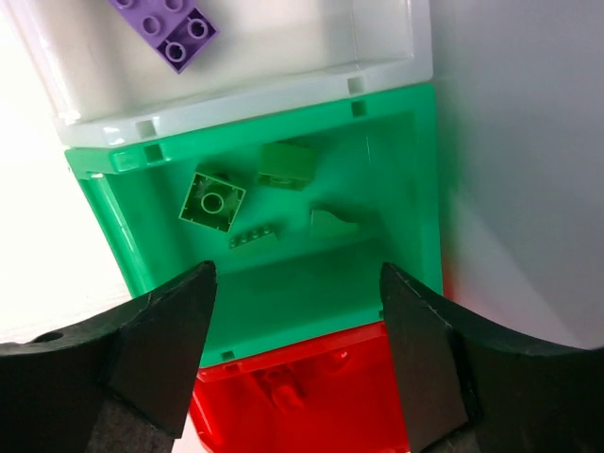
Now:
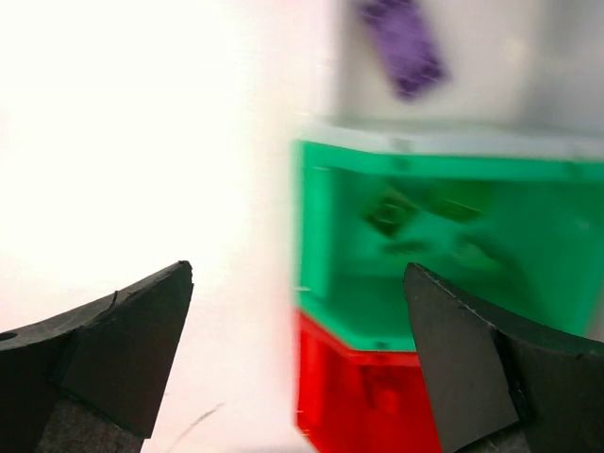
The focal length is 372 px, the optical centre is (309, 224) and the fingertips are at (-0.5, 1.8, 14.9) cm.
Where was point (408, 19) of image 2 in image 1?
out of view
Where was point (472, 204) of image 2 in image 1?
[279, 171]
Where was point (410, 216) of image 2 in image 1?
[240, 198]
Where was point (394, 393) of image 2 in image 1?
[293, 385]
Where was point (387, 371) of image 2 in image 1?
[282, 366]
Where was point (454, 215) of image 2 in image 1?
[287, 184]
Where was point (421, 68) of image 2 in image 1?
[188, 27]
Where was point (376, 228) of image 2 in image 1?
[203, 222]
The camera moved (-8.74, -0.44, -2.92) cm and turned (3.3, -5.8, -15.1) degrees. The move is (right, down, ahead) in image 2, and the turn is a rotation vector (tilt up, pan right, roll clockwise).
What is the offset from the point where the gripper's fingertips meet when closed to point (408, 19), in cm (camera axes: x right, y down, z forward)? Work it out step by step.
In image 1: out of view, so can't triangulate
Depth by eye ≈ 21.6 cm
Right of the camera ≈ 5.8 cm
Down from the camera ≈ -12.1 cm
Offset = (right, down, depth) - fingertips = (5.8, -12.1, 21.6) - (-0.5, 1.8, 14.9) = (6.3, -13.9, 6.7) cm
Between the fingers? no
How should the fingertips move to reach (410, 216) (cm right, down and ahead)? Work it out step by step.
In image 1: (240, 198)
Lens distortion: small
Without the rotation = (240, 198) rotated by (-3.3, 5.8, 15.1) degrees = (284, 208)
Disparity in x = 284 - 410 = -126 px
Pixels from centre = 284 - 309 = -25 px
Depth = (focal length × move right - pixels from centre × move ahead) / disparity = (372 × (-8.74) - (-25) × (-2.92)) / (-126) = (-3251.28 - 73) / (-126) = -3324.28 / (-126) = 26.4 cm
Right of the camera = (x - centre x) × depth / focal length = (410 - 309) × 26.4 / 372 = 7.2 cm
Down from the camera = (y - centre y) × depth / focal length = (216 - 224) × 26.4 / 372 = -0.6 cm
Offset = (right, down, depth) - fingertips = (7.2, -0.6, 26.4) - (-0.5, 1.8, 14.9) = (7.7, -2.4, 11.5) cm
Between the fingers? no
